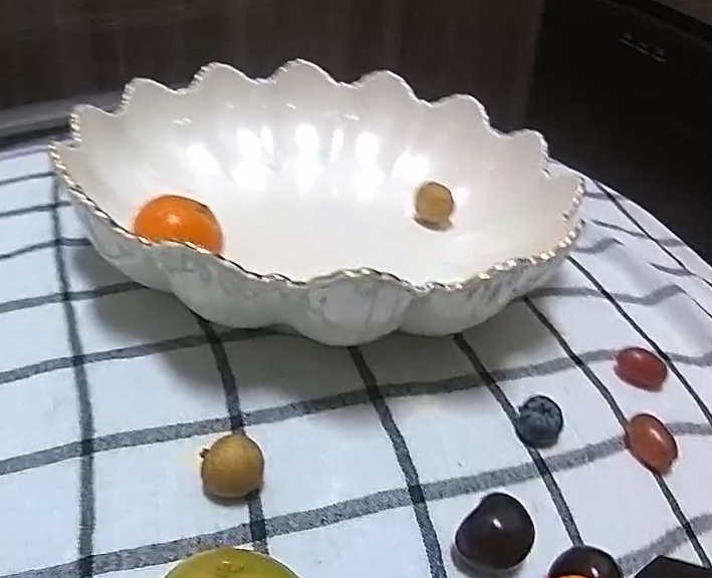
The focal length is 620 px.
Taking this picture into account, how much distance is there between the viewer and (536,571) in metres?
0.20

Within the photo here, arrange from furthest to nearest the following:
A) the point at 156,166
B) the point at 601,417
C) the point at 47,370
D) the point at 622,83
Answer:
the point at 622,83 → the point at 156,166 → the point at 601,417 → the point at 47,370

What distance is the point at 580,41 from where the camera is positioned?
80.1 centimetres

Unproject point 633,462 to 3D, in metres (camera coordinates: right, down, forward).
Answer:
(0.130, 0.069, 0.255)

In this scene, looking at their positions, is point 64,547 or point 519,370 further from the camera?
point 519,370

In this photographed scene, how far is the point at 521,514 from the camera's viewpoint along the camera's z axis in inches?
7.78

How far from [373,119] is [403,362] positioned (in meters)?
0.22

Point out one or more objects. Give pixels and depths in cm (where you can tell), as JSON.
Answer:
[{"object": "cloth", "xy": [13, 447], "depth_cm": 20.6}, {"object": "small brown fruit", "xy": [434, 202], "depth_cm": 37.5}, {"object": "white scalloped bowl", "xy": [494, 267]}]

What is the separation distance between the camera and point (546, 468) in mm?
245

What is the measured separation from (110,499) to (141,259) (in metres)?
0.10

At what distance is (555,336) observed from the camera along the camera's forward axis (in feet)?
1.06

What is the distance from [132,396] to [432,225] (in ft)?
0.72

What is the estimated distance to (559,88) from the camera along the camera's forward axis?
86.9 cm

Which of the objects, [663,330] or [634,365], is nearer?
[634,365]

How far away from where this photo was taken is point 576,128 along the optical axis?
858 millimetres

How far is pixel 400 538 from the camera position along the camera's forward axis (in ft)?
0.67

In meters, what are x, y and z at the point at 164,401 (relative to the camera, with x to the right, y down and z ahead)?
(-0.078, 0.046, 0.241)

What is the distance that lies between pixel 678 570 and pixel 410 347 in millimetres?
189
